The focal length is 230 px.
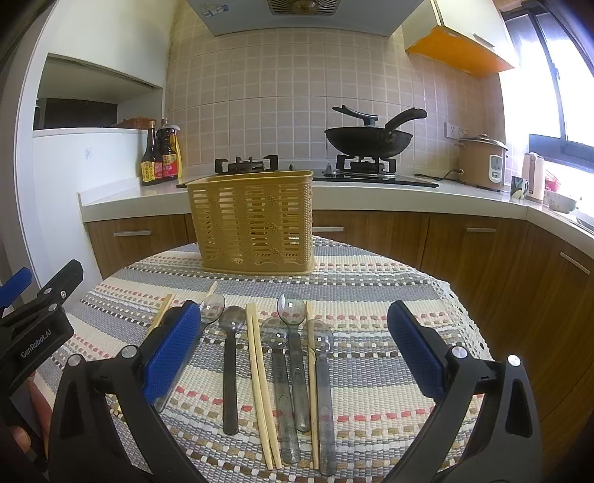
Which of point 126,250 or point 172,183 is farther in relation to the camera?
point 172,183

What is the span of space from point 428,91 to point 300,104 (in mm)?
690

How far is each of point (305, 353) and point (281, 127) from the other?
975mm

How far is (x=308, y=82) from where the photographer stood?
0.864 metres

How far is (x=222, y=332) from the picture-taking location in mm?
231

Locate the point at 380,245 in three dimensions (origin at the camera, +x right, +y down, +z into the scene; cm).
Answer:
(20.4, 0.7, 52.5)

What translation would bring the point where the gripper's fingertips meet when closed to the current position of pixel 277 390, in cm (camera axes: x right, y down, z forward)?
(-1.7, 8.9, 3.4)

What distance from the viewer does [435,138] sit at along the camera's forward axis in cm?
93.5

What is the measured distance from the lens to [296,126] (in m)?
0.944

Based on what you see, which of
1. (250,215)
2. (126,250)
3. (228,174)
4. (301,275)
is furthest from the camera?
(228,174)

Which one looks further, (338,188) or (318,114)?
(318,114)

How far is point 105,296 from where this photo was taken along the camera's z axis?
0.277 metres

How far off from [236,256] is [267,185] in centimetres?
11.8

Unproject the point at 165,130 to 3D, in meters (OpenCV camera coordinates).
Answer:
(-0.575, -0.490, 0.794)

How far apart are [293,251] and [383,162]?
62.8 centimetres

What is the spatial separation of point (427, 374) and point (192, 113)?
1209mm

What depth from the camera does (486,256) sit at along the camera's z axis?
534 millimetres

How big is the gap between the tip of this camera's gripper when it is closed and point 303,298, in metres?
0.164

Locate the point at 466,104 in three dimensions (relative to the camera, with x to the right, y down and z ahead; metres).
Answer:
(0.962, -0.779, 0.841)

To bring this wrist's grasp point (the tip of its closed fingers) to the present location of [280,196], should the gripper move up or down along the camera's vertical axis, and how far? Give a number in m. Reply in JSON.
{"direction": "up", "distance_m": 0.096}

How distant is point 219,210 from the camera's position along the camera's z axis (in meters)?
0.311

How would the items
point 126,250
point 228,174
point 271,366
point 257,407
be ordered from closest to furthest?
1. point 257,407
2. point 271,366
3. point 126,250
4. point 228,174

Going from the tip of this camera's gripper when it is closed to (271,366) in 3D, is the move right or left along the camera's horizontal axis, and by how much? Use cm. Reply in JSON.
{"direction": "left", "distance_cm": 2.4}

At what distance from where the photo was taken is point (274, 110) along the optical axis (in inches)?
36.03

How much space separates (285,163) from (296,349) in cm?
91.9

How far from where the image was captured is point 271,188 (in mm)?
288

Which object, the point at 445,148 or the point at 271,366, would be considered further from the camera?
the point at 445,148
